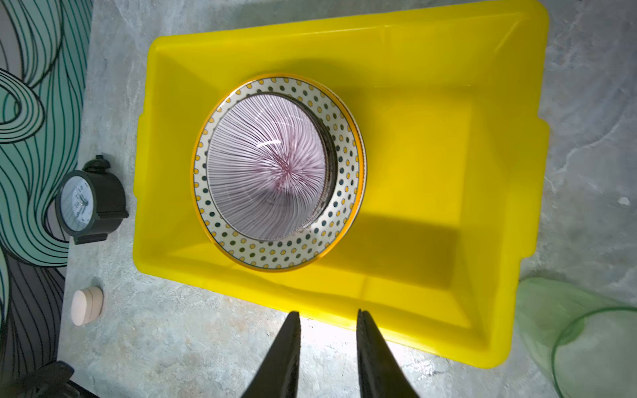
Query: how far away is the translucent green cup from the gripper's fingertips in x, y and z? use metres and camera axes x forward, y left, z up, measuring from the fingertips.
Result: (0.055, -0.168, -0.033)
